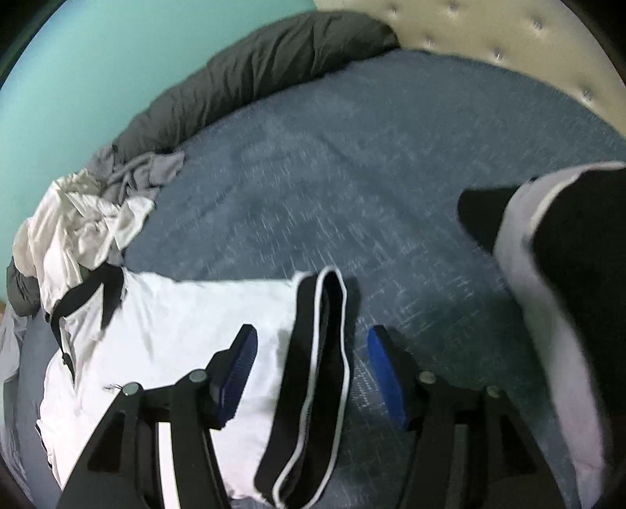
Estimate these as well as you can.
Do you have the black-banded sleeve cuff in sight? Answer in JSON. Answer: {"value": true}
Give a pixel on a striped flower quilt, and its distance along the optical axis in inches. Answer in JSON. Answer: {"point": null, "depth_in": null}
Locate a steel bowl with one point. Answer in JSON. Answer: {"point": null}
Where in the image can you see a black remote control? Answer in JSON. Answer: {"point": null}
